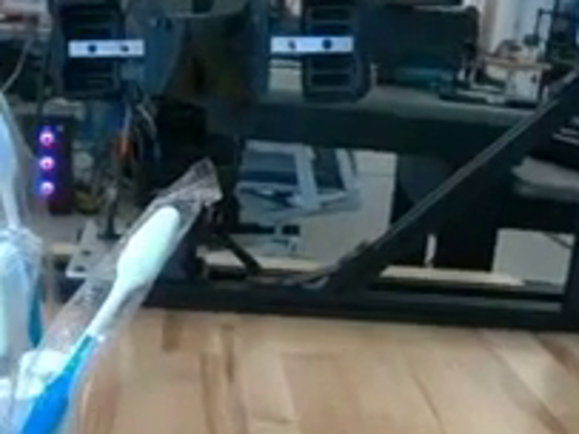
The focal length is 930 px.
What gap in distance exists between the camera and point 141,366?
65.1 centimetres

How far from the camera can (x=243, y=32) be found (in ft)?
1.786

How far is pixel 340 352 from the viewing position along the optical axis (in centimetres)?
71.5

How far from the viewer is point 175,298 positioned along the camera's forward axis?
77.7 centimetres

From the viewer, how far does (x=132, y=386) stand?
618 millimetres
